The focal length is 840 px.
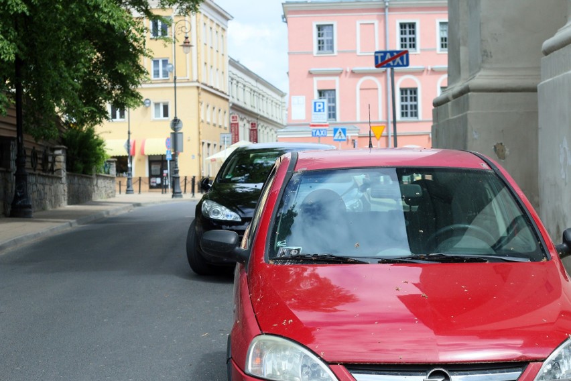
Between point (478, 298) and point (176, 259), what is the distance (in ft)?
29.6

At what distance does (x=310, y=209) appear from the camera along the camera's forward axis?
14.5ft

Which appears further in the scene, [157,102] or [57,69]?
[157,102]

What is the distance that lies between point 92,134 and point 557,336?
33.4 m

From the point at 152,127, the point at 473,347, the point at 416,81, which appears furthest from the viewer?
the point at 152,127

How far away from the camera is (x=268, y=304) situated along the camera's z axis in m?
3.59

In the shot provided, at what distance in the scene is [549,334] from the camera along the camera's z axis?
128 inches

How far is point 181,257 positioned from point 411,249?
28.9 feet

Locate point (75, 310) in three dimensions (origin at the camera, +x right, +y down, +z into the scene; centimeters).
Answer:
(-200, 115, 801)

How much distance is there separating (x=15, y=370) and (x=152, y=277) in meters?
4.57

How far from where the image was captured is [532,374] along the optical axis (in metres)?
3.11

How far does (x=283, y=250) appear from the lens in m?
4.14

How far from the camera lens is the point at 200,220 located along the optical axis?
968cm

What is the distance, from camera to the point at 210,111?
239ft

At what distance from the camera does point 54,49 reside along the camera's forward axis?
64.0ft

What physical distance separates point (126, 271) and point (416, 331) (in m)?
8.12

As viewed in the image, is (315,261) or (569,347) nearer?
(569,347)

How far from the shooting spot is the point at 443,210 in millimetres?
4473

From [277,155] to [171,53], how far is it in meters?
58.3

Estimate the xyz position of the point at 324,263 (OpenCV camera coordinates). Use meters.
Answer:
(0.18, 0.35, 3.98)

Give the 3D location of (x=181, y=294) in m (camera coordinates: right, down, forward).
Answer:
(-1.11, 1.10, 8.91)

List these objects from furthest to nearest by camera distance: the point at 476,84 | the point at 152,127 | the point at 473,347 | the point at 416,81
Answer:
the point at 152,127 → the point at 416,81 → the point at 476,84 → the point at 473,347

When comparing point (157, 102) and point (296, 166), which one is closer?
point (296, 166)
